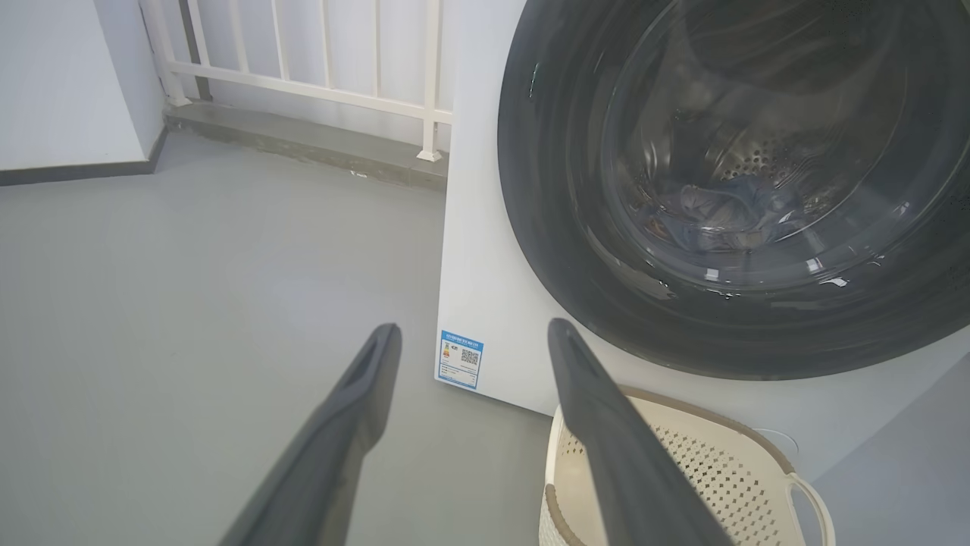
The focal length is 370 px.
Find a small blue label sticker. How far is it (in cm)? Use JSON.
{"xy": [461, 358], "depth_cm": 57.5}
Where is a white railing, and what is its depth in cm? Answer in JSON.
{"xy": [305, 89], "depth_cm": 123.3}
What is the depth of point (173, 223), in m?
0.936
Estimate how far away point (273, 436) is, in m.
0.521
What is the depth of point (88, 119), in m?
1.041
